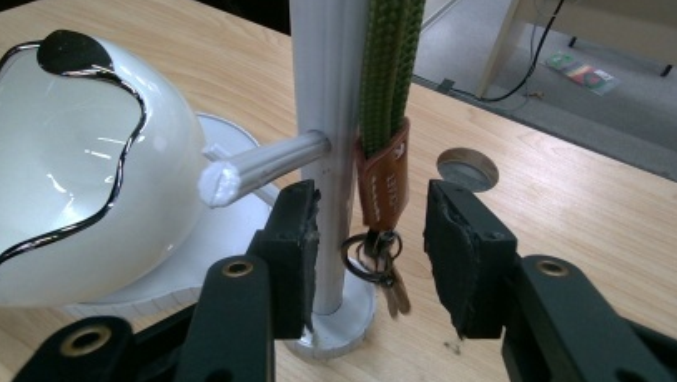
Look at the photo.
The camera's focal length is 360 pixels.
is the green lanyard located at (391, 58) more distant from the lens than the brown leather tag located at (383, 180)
no
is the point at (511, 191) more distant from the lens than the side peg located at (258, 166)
yes
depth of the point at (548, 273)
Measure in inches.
about 2.6 in
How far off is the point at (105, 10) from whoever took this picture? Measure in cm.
about 44.3 cm
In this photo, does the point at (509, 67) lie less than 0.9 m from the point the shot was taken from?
no
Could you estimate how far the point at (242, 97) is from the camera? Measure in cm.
about 34.1 cm
